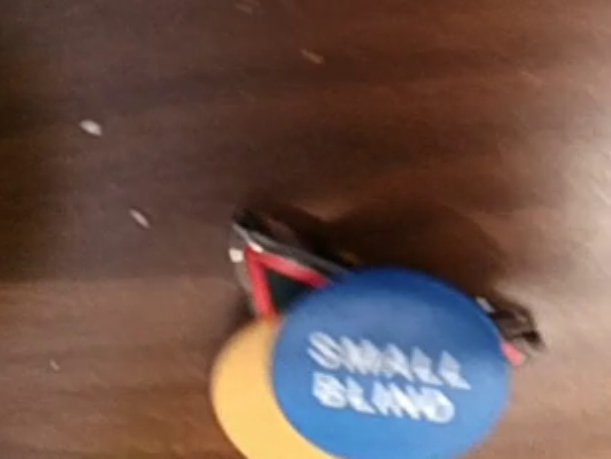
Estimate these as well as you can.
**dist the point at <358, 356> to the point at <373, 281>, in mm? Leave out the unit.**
16

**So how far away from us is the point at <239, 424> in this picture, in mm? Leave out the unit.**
146

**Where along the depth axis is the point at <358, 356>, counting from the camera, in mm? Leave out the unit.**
129

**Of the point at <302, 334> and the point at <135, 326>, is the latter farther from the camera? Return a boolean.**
true

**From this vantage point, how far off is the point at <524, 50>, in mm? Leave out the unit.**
118

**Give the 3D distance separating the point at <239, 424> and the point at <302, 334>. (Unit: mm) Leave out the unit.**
32

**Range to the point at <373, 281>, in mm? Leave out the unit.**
124

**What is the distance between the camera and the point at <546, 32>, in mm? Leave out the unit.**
115

